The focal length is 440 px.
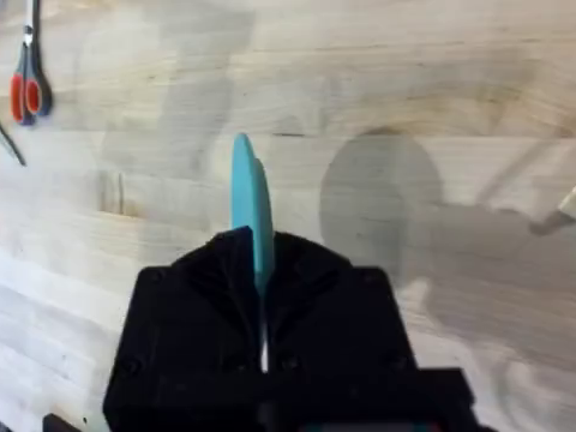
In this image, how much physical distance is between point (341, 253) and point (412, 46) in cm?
15.7

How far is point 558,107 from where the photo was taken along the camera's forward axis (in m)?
0.266

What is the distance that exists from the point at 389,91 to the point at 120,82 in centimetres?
29.6

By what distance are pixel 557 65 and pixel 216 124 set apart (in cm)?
25.8

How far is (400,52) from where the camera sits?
30.9 centimetres

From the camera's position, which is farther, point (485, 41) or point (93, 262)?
point (93, 262)

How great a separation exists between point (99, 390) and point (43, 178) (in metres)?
0.278

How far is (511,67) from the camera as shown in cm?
27.7

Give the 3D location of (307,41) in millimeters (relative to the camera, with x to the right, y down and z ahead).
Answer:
(15, -137, 344)

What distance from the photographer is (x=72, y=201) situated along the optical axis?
1.711ft

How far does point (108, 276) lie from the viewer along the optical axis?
49.6 centimetres

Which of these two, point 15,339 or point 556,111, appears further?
point 15,339

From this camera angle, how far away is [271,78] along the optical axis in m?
0.364

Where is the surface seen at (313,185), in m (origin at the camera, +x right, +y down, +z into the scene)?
(0.020, -0.025, 0.352)

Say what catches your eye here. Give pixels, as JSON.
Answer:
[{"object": "teal plate", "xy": [252, 216]}]

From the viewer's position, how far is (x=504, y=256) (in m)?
0.287

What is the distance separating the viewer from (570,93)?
10.34 inches
